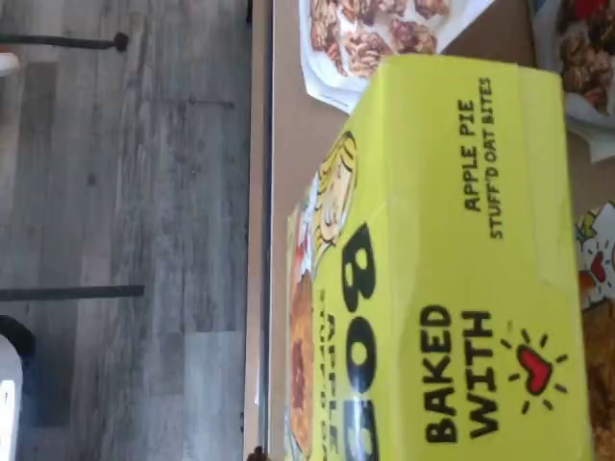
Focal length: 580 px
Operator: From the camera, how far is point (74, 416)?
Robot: 92.0 centimeters.
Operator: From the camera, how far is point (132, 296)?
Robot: 97.8 centimeters.
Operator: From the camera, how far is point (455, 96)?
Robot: 14.1 centimeters.
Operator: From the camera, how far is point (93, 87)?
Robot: 106.2 centimeters.
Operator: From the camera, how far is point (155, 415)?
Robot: 93.6 centimeters.
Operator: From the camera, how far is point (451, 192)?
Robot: 13.5 centimeters.
